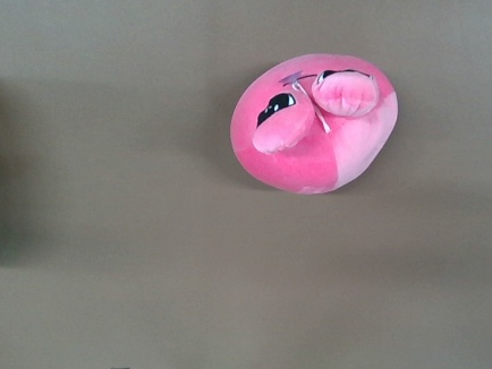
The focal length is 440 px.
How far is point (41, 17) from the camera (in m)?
0.506
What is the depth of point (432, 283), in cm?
64.5
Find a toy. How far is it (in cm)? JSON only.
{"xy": [313, 119], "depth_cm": 36.7}
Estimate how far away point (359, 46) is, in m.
0.529
